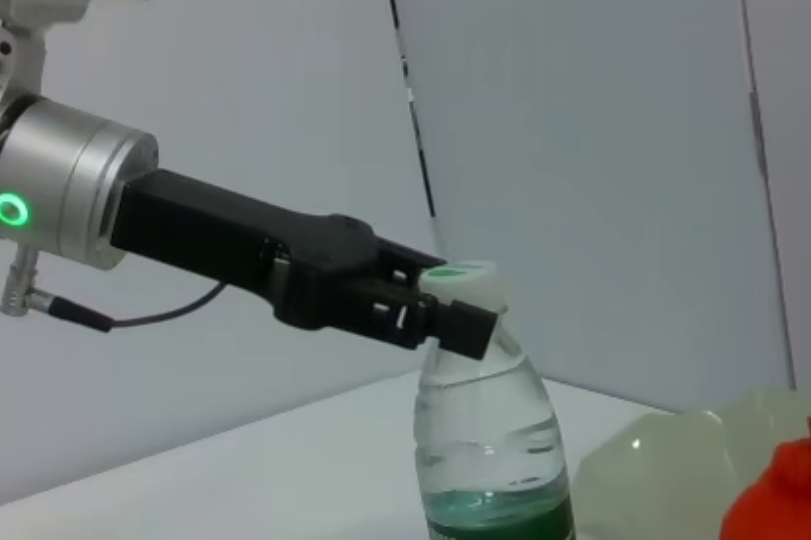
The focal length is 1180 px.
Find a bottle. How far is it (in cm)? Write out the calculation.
Position in the image: (490, 464)
Endpoints: (429, 532), (570, 508)
Size in the image = √((570 - 429)² + (532 - 508)²) = 143 px
Physical size ≈ 5.7 cm
Distance from the camera = focal length × physical size / size in the image = 1180 × 5.7 / 143 = 47.0 cm
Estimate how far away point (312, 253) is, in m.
0.440
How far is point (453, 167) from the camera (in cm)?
99.2
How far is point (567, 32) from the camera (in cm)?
80.9
